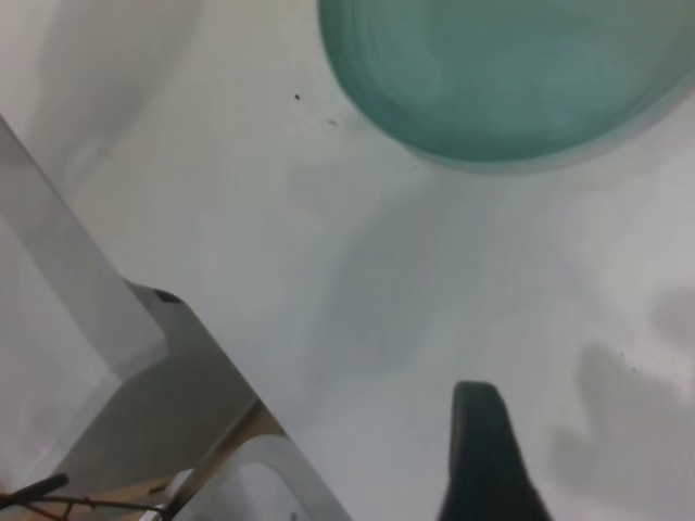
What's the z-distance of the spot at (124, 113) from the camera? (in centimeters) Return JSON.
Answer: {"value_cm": 43}
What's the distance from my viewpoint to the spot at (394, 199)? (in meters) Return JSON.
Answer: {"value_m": 0.34}
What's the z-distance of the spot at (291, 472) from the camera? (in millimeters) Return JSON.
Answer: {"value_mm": 629}
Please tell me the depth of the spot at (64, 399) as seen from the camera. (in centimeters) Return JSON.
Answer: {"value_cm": 92}
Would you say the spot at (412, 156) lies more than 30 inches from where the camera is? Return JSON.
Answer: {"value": false}
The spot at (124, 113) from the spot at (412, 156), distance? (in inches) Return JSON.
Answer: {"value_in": 8}
